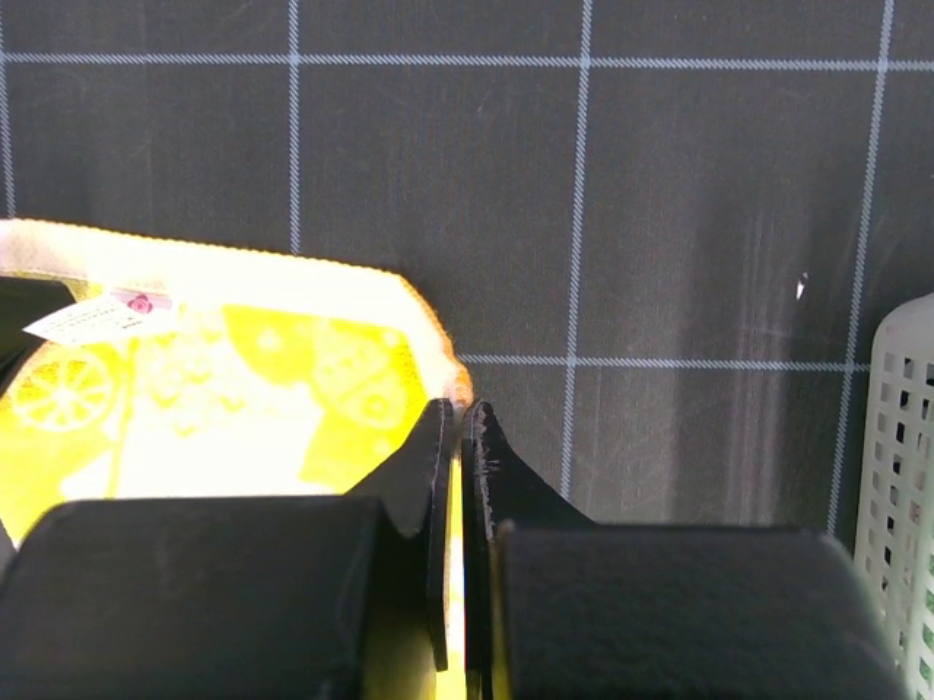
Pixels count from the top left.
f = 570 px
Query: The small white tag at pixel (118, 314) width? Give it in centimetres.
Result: I'd say 1.7 centimetres.
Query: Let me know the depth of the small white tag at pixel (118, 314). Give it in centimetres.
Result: It's 21.0 centimetres away.
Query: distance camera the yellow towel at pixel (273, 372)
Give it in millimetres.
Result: Depth: 215 millimetres.
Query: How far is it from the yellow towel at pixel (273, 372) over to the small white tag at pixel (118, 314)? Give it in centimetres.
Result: 6.1 centimetres
